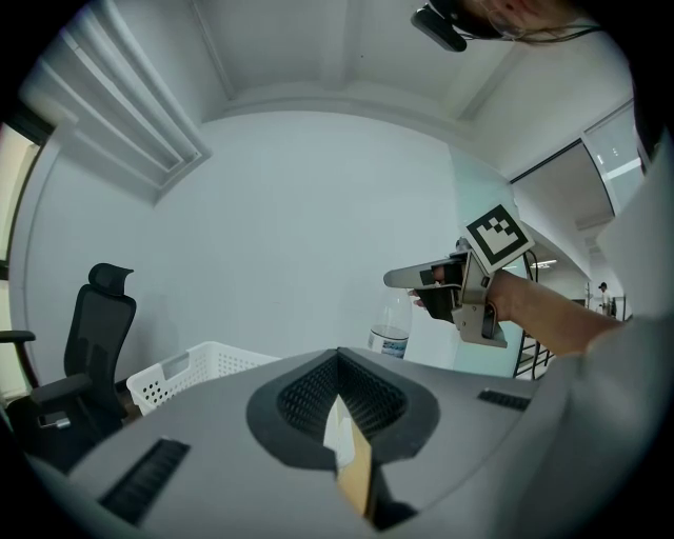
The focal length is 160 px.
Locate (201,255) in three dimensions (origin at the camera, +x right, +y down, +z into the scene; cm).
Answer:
(-85.0, -8.7, 80.9)

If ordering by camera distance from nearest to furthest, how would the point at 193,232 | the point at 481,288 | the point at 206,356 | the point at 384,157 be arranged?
the point at 481,288 → the point at 206,356 → the point at 193,232 → the point at 384,157

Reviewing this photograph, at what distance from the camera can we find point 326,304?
0.858m

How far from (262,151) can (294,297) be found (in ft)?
3.450

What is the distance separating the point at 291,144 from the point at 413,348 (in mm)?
1611

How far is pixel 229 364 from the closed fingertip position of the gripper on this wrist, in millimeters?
420

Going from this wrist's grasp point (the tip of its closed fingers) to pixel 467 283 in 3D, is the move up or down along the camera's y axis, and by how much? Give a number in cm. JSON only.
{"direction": "up", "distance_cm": 3.7}

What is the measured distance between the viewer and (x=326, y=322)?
84.7cm

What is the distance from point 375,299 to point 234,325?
829 mm

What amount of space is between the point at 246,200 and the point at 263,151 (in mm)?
421

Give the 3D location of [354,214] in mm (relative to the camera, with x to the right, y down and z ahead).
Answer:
(97, -334, 928)

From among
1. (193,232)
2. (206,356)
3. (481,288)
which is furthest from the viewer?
(193,232)

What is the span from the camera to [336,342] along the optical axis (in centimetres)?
84.0

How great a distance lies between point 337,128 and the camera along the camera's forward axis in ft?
3.278

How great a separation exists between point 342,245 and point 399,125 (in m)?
1.263

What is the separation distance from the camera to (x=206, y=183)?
0.859 m

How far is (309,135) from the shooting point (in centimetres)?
96.9

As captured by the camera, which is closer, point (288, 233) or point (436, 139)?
point (288, 233)

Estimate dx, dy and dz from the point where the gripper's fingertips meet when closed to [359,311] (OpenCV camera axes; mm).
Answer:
(112, 183, 762)

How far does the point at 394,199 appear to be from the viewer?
3.170 feet

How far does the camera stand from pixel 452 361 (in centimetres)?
88.0

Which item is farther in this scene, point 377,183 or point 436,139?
point 436,139

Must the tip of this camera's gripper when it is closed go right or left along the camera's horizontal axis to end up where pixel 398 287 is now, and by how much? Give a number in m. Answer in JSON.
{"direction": "right", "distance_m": 0.079}

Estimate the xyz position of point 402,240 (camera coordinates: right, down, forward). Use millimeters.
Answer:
(402, -179, 941)

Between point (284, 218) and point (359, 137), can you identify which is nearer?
point (284, 218)

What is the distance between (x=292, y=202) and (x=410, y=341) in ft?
3.641

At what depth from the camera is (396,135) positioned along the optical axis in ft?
3.436
